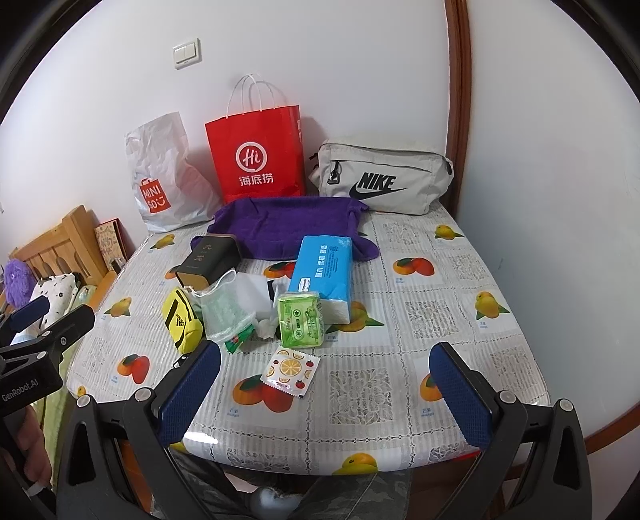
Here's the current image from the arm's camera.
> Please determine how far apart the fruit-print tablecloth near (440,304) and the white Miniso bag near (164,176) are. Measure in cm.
67.5
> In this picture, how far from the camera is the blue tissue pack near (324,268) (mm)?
374
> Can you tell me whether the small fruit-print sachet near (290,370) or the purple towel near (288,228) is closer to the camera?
small fruit-print sachet
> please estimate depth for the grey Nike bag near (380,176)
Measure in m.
0.566
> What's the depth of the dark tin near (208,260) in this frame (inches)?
15.9
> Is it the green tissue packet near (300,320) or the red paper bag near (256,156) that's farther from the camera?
red paper bag
